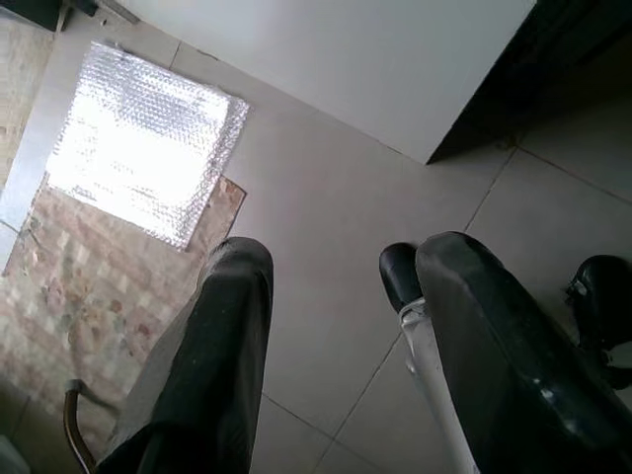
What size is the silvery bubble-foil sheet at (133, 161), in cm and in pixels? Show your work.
Actual size ≈ 28.6 cm
Endpoints: (111, 213), (171, 73)
Apparent size = sqrt((171 - 111)^2 + (213 - 73)^2) = 152 px
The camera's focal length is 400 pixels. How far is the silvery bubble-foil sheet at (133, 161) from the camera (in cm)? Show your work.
Distance = focal length * actual size / apparent size = 400 * 28.6 / 152 = 75.3 cm
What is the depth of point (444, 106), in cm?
34.7
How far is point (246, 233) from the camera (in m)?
0.722
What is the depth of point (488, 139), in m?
0.630
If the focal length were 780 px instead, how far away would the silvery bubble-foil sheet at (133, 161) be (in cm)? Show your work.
Distance = focal length * actual size / apparent size = 780 * 28.6 / 152 = 146.8 cm
